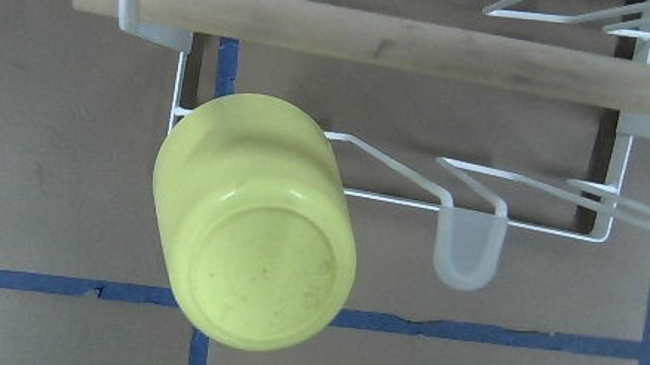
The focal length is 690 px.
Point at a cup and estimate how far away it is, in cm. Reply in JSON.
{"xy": [257, 241], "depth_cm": 20.1}
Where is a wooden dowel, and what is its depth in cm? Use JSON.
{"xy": [356, 36], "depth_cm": 18.2}
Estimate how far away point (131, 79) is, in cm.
35.8
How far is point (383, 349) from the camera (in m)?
0.369
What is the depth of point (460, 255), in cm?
20.6
